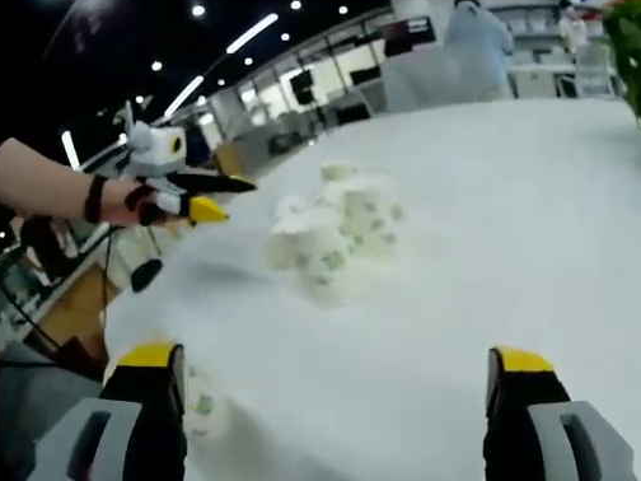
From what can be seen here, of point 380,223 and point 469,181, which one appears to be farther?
point 469,181

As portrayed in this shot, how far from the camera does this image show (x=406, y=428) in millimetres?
131

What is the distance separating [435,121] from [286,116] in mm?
4618

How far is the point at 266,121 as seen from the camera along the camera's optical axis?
16.365 feet

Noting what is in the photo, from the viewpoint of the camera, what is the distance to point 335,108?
4.557 metres

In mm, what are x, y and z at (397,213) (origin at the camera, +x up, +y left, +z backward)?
(26, -74, -252)

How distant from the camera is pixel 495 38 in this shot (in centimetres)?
131.8

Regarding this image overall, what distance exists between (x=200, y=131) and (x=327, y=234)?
18.882ft

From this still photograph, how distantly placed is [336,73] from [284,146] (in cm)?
182.4

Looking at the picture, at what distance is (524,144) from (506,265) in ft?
1.141

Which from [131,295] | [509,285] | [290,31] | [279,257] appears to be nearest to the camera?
[509,285]

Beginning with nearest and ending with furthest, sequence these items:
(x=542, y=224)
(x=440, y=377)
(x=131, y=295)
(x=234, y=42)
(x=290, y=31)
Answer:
(x=440, y=377) < (x=542, y=224) < (x=131, y=295) < (x=234, y=42) < (x=290, y=31)

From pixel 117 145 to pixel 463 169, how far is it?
630.4 cm

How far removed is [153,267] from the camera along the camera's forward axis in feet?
1.697

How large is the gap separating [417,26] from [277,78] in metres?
3.443

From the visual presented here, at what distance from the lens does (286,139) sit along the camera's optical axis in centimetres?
487.7

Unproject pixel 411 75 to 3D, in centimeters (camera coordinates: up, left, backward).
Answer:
(66.7, -36.3, -90.3)

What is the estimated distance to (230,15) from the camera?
9.609 feet

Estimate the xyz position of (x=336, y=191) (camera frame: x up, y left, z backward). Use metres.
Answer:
(0.059, -0.019, -0.320)

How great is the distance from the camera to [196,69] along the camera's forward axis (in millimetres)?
4117

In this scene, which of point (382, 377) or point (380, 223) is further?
point (380, 223)

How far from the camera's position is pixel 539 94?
159.8 centimetres

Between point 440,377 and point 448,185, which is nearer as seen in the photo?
point 440,377
